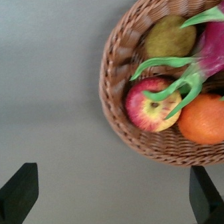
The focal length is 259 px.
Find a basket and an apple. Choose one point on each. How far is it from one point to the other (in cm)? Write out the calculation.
Basket: at (119, 56), depth ≈ 32.2 cm
Apple: at (149, 110), depth ≈ 32.0 cm
Difference across the image ≈ 7.7 cm
Depth difference = 32.2 - 32.0 = 0.2 cm
Total distance = sqrt(difference across the image^2 + depth difference^2) = sqrt(7.7^2 + 0.2^2) = 7.7 cm
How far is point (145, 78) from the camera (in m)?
0.330
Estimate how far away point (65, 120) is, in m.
0.403
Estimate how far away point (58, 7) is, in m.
0.364
